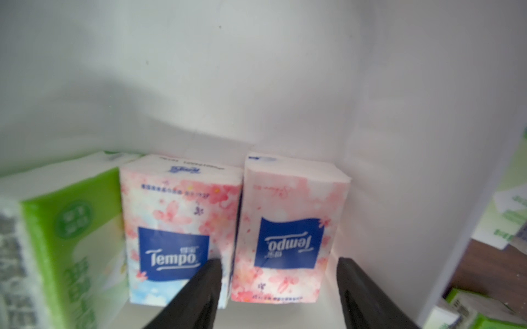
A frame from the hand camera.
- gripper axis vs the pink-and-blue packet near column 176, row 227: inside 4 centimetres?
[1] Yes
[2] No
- 2
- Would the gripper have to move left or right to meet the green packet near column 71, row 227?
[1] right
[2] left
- 2
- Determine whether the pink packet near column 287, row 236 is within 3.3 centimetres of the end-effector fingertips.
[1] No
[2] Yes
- 2
